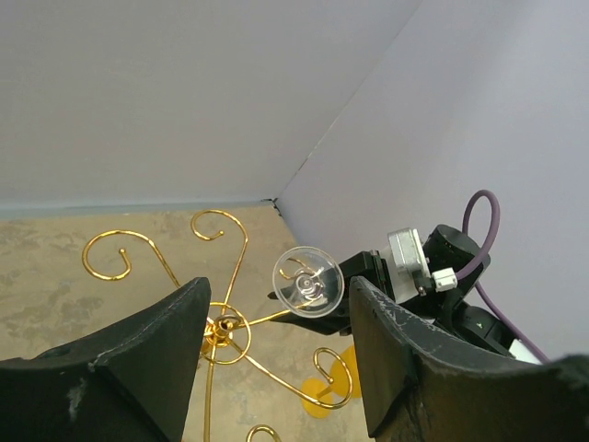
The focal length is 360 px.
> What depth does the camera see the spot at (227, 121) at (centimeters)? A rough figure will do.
Estimated at 73 cm.
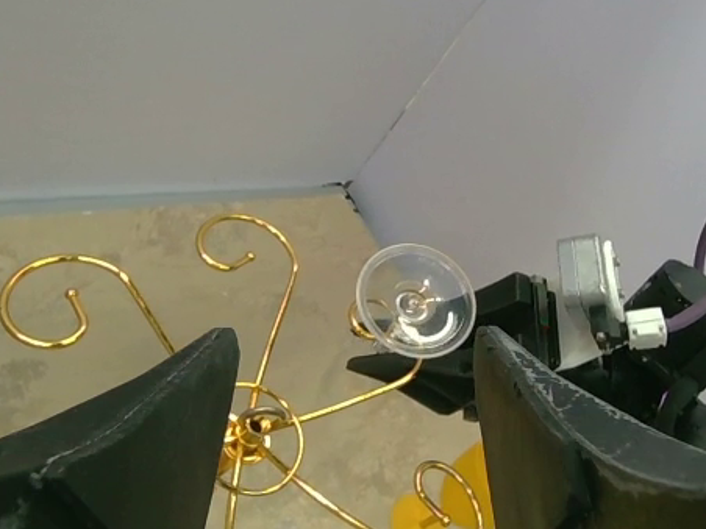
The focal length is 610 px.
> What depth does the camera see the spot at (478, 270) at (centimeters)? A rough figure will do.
Estimated at 89 cm.
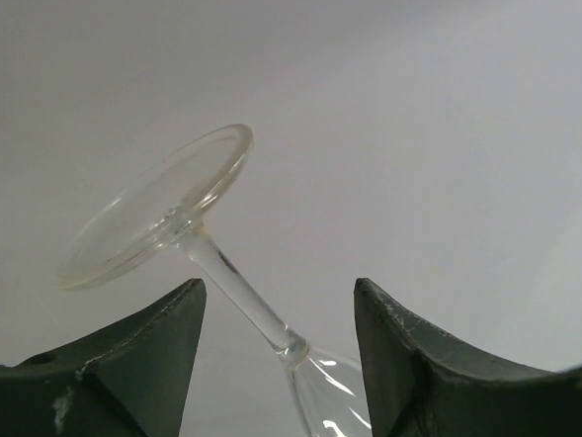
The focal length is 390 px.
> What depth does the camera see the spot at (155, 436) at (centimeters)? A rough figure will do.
Estimated at 10 cm.
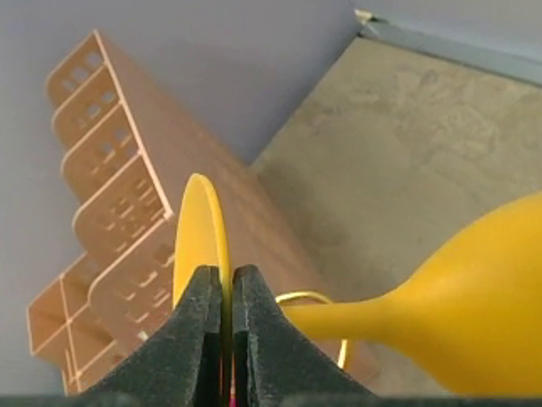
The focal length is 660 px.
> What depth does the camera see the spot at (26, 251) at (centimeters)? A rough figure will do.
Estimated at 79 cm.
